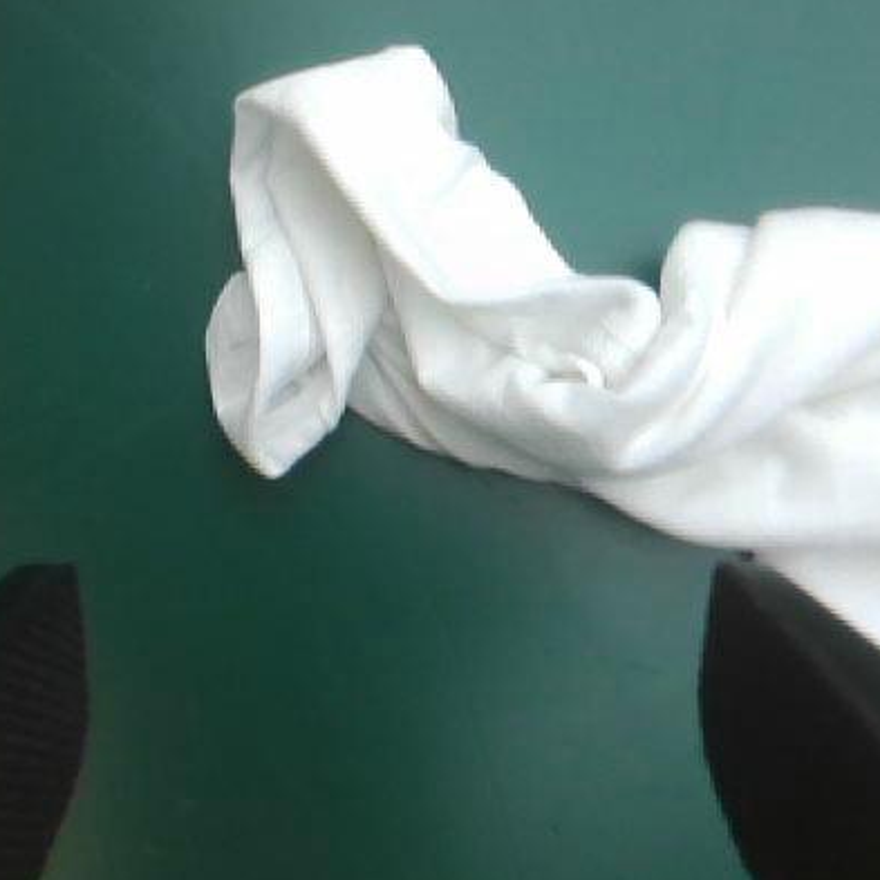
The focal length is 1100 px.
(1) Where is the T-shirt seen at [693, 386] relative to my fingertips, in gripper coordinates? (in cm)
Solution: Right by 7.1 centimeters; down by 2.9 centimeters; forward by 14.0 centimeters.
